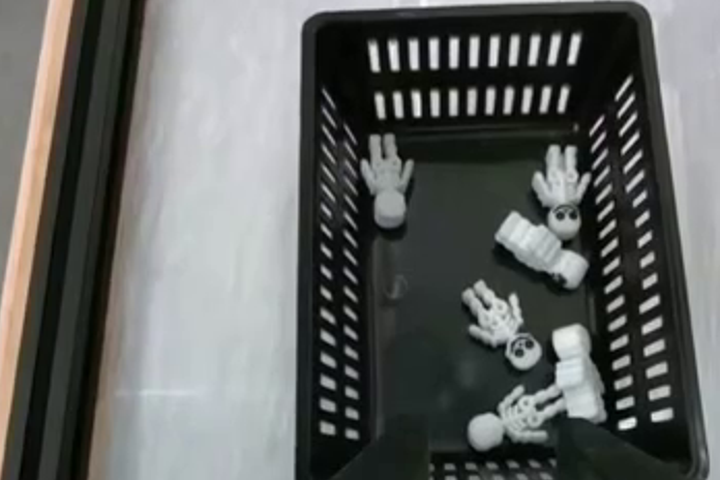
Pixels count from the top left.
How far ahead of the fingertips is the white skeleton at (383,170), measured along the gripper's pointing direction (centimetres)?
15.9 cm
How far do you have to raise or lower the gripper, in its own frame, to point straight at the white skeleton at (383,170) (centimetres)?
2.6 cm up
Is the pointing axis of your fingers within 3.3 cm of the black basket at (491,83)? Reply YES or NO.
NO
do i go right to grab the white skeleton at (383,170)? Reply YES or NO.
NO
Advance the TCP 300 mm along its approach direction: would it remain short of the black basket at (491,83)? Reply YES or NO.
NO
